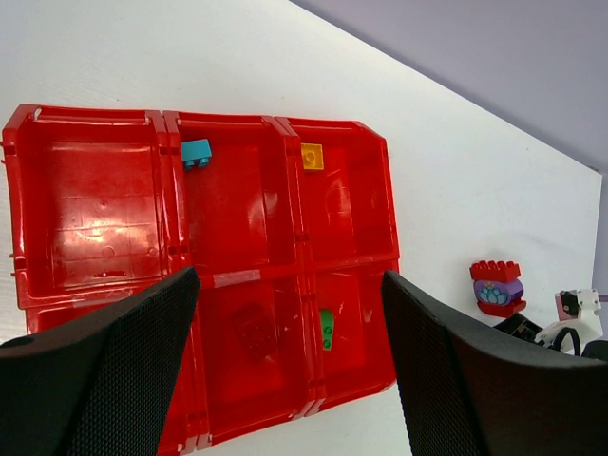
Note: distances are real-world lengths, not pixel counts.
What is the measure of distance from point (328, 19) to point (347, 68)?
0.07m

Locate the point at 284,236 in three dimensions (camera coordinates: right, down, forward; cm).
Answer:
(-1.9, 0.6, 39.5)

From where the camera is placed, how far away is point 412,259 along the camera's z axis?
0.54 m

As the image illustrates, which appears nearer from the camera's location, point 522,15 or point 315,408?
point 315,408

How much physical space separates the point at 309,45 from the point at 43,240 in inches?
14.92

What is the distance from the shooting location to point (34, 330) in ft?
0.93

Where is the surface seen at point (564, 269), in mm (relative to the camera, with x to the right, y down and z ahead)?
(488, 72, 685)

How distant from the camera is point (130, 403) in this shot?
94 millimetres

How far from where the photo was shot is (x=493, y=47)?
48.8 centimetres

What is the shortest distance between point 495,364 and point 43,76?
449 mm

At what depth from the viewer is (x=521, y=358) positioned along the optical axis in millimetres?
66

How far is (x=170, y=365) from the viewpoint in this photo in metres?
0.12

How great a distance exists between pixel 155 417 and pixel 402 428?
0.50 metres

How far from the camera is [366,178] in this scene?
0.46m

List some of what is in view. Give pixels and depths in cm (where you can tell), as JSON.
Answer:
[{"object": "teal brick", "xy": [196, 153], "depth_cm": 38.0}, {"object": "red brick", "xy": [256, 331], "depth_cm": 43.2}, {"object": "white bench", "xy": [456, 190], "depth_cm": 58.0}, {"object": "red tray", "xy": [96, 210], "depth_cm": 37.2}, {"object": "orange-yellow brick", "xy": [312, 156], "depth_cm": 45.1}, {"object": "green brick", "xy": [326, 330]}]

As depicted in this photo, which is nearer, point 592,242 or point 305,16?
point 305,16

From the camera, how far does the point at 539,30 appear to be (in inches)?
17.58

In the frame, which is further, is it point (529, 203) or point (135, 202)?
point (529, 203)
